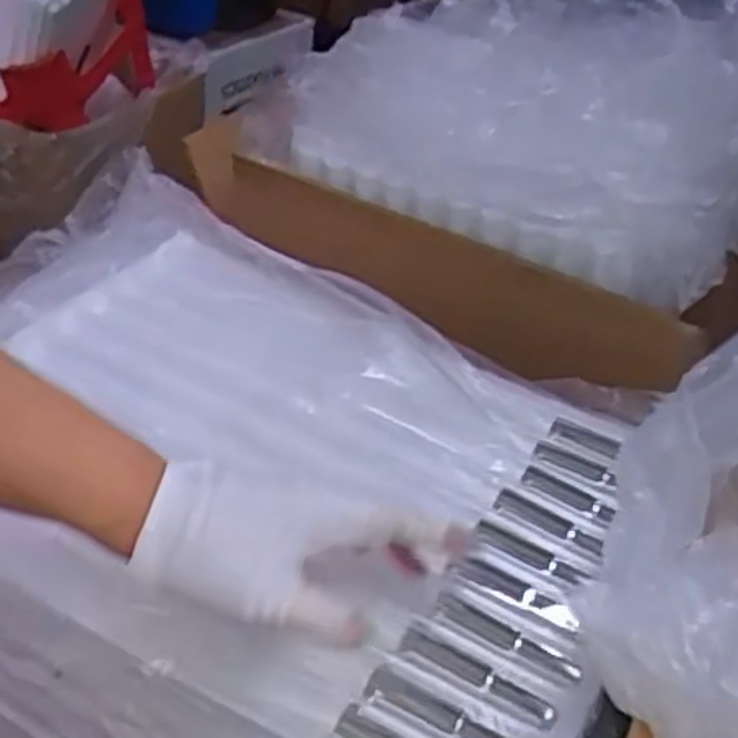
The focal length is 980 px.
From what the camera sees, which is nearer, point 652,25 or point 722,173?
point 722,173

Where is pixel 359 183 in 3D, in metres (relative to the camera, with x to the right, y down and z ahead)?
(-0.008, -0.146, 0.776)

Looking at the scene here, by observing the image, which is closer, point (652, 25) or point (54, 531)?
point (54, 531)

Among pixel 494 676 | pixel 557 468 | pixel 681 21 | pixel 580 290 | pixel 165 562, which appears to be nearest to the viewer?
pixel 165 562

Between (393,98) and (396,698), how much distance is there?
1.385ft

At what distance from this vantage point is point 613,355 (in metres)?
0.684

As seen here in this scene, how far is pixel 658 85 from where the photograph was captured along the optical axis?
746mm

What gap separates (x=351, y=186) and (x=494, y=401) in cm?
23.4

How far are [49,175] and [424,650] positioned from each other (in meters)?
1.391

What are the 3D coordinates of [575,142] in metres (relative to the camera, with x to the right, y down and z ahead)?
(0.141, -0.154, 0.669)

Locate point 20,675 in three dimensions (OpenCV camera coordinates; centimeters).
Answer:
(-18.4, 16.1, 51.7)

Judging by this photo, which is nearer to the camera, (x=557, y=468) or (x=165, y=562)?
(x=165, y=562)

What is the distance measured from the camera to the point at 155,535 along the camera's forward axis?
0.441 meters

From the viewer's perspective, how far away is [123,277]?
0.707 meters

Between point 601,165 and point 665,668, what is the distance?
15.77 inches

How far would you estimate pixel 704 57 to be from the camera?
76.7cm

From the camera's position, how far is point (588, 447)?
2.040 feet

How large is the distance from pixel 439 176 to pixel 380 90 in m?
0.074

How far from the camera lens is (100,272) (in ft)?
2.308

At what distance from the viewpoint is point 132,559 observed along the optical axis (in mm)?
440

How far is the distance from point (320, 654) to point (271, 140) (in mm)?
488

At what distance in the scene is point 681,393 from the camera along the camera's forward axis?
444 mm

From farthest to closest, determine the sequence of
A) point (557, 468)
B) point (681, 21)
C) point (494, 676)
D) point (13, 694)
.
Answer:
1. point (681, 21)
2. point (557, 468)
3. point (13, 694)
4. point (494, 676)
